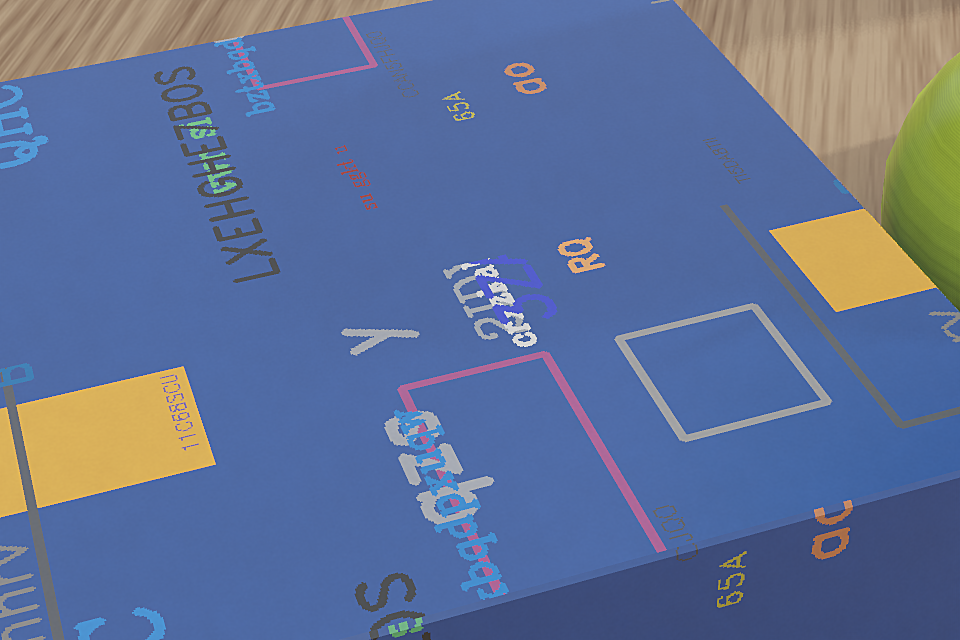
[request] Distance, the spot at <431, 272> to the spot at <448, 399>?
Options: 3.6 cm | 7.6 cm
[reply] 3.6 cm
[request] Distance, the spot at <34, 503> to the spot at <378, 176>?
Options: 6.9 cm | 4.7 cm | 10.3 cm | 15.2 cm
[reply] 10.3 cm
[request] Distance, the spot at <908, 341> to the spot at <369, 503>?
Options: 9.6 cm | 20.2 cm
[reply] 9.6 cm
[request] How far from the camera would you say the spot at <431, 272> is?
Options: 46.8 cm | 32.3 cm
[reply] 32.3 cm
